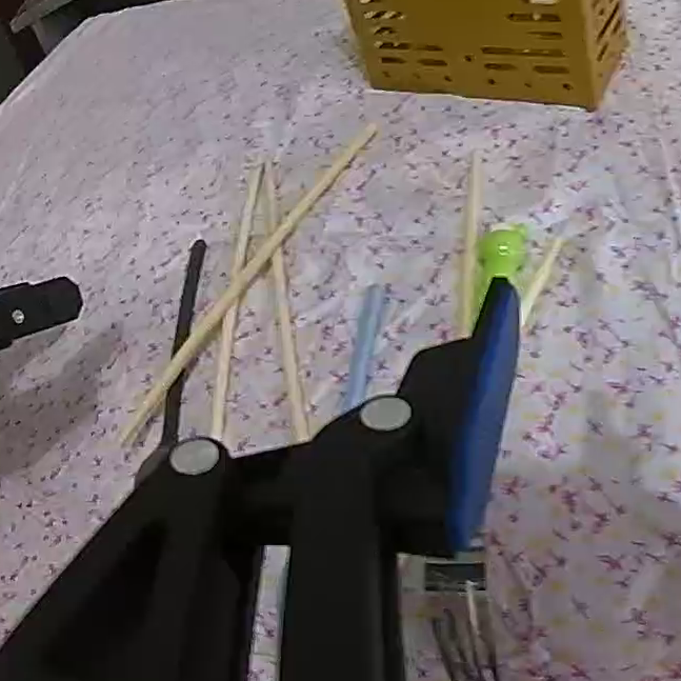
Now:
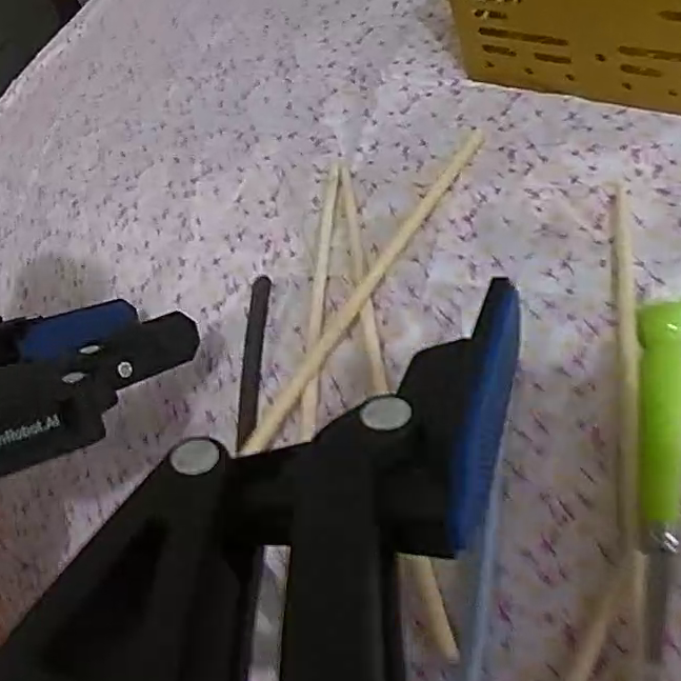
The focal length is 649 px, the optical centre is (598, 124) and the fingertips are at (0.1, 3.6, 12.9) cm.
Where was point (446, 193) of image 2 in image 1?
[344, 170]
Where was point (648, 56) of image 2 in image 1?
[504, 53]
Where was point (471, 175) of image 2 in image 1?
[365, 156]
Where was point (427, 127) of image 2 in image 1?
[336, 124]
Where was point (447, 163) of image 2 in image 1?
[346, 148]
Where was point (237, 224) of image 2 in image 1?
[182, 206]
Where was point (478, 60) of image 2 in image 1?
[377, 70]
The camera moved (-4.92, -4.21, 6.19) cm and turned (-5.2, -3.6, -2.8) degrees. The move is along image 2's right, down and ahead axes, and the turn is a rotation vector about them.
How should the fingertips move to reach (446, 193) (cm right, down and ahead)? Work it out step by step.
Match in image 1: (344, 170)
Lens distortion: large, but it mostly cancels out here
With the camera's turn undone = (344, 170) rotated by (5.2, 3.6, 2.8) degrees = (390, 99)
Shift in y = 99 - 193 = -94 px
Pixels from centre = 99 - 124 = -25 px
Depth = (focal length * move down - pixels from centre * move ahead) / shift = (649 * (-4.21) - (-25) * 6.19) / (-94) = (-2732.29 - (-154.75)) / (-94) = -2577.54 / (-94) = 27.4 cm
Right of the camera ≈ -6.6 cm
Down from the camera ≈ 3.0 cm
From the fingertips = (right, down, depth) - fingertips = (-6.6, 3.0, 27.4) - (0.1, 3.6, 12.9) = (-6.7, -0.6, 14.5) cm
If I closed now, would that point be between the fingertips? no
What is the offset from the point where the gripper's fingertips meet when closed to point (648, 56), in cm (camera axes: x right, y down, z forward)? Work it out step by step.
Match in image 1: (504, 53)
Lens distortion: small
With the camera's turn undone = (504, 53) rotated by (5.2, 3.6, 2.8) degrees = (549, -10)
Shift in x = 549 - 648 = -99 px
Pixels from centre = 549 - 598 = -49 px
Depth = (focal length * move right - pixels from centre * move ahead) / shift = (649 * (-4.92) - (-49) * 6.19) / (-99) = (-3193.08 - (-303.31)) / (-99) = -2889.77 / (-99) = 29.2 cm
Right of the camera = (x - centre x) * depth / focal length = (648 - 598) * 29.2 / 649 = 2.2 cm
Down from the camera = (y - centre y) * depth / focal length = (56 - 124) * 29.2 / 649 = -3.1 cm
From the fingertips = (right, down, depth) - fingertips = (2.2, -3.1, 29.2) - (0.1, 3.6, 12.9) = (2.1, -6.7, 16.3) cm
If I closed now, would that point be between the fingertips? no
